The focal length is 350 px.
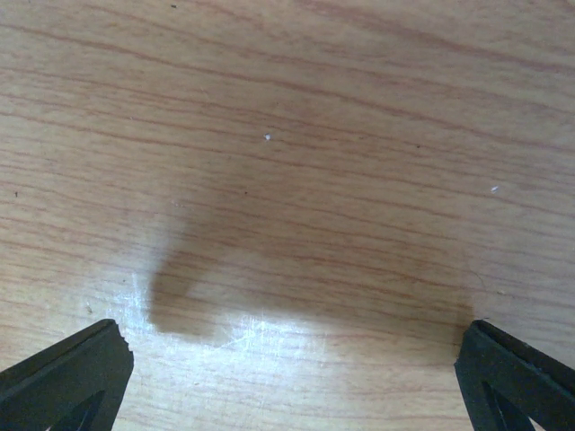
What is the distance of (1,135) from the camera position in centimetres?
9.9

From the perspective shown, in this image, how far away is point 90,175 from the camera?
99 mm

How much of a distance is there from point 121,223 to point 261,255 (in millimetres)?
42

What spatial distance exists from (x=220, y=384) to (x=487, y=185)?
9.6cm

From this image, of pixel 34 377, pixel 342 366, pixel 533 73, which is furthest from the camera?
pixel 342 366

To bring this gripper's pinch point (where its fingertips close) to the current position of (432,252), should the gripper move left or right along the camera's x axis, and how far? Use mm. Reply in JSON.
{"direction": "right", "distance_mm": 37}

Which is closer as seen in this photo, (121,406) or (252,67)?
(252,67)

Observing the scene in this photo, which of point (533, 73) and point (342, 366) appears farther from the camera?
point (342, 366)

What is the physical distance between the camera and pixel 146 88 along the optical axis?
0.092 metres

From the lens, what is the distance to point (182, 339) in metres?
0.107

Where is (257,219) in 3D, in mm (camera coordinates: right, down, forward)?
(-8, 1, 97)

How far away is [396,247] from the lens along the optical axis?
94 mm

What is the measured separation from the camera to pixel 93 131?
0.096 m

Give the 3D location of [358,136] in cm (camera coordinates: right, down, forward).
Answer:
(1.8, -2.0, 8.9)

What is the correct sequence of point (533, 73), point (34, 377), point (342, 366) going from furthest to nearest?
point (342, 366)
point (533, 73)
point (34, 377)

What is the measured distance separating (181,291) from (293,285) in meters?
0.033

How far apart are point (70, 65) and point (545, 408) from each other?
0.131 meters

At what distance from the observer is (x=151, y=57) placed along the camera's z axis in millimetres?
90

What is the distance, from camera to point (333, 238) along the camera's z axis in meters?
0.095

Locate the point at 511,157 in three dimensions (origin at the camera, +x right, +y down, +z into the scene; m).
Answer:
(0.055, -0.014, 0.086)

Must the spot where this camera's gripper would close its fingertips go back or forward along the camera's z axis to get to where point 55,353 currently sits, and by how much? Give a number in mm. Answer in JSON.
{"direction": "back", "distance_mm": 26}

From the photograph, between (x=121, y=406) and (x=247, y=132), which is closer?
(x=247, y=132)

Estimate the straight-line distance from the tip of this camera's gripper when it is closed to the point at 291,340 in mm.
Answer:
9

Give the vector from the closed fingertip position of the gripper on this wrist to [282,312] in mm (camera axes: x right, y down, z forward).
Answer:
(-3, -6, 6)

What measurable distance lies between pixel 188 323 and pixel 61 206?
51 millimetres

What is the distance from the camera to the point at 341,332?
101 mm

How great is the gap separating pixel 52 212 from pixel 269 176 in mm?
66
